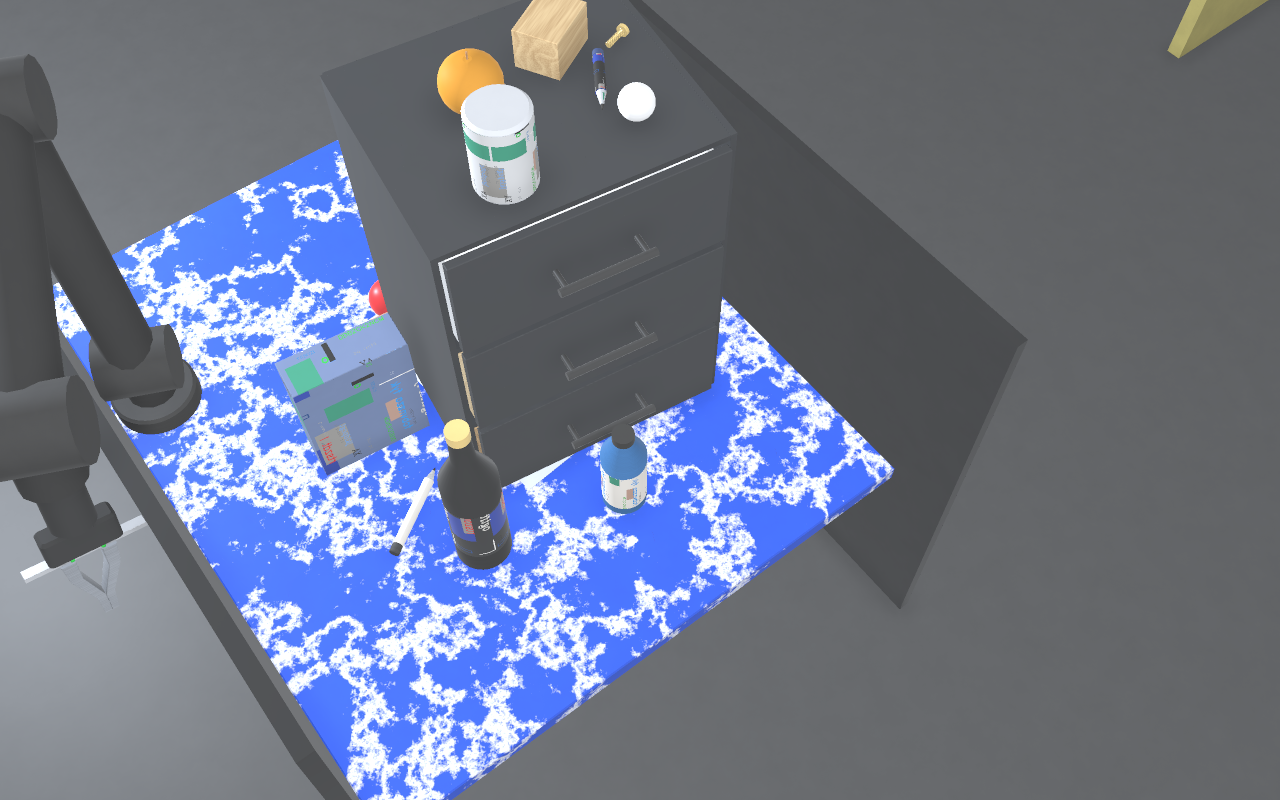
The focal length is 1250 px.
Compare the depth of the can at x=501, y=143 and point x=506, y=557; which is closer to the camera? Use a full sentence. Between the can at x=501, y=143 and point x=506, y=557, the one closer to the camera is the can at x=501, y=143.
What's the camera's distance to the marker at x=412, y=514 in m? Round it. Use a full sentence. Relative to the camera, the marker at x=412, y=514 sits at a depth of 1.7 meters.
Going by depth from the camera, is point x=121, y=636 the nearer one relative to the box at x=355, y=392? no
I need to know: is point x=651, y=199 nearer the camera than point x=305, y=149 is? yes
